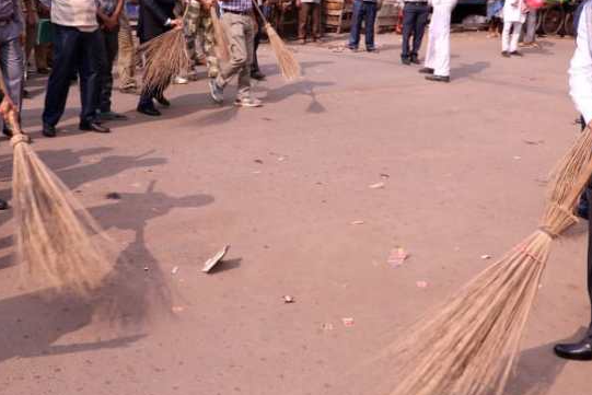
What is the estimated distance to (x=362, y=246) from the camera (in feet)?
15.1

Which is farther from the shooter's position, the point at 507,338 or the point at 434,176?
the point at 434,176

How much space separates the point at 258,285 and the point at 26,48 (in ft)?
21.4

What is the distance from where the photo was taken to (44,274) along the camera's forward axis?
380cm

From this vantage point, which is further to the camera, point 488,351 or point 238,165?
point 238,165

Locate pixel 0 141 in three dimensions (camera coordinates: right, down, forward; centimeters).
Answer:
(-256, -49, 652)

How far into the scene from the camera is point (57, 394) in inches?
118

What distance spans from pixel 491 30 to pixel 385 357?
1510cm

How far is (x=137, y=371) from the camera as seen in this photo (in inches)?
126

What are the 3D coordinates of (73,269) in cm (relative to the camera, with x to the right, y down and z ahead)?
(-111, 36, 381)

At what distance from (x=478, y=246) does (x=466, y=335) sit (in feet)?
6.46

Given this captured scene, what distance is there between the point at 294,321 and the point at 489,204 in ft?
7.49

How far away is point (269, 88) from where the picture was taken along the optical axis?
935cm

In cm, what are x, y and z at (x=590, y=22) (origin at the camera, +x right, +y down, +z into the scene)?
(118, -70, 300)

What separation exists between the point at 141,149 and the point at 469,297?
4277 millimetres

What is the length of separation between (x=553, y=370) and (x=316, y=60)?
9009mm

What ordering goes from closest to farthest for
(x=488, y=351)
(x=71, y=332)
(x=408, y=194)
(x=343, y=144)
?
(x=488, y=351) → (x=71, y=332) → (x=408, y=194) → (x=343, y=144)

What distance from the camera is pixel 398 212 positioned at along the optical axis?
5166 millimetres

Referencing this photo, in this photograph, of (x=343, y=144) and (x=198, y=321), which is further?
(x=343, y=144)

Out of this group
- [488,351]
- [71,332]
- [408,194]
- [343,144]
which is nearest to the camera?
[488,351]

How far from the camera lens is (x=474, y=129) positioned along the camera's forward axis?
7.61 metres

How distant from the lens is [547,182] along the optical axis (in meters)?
5.92

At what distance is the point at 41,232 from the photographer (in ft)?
12.2
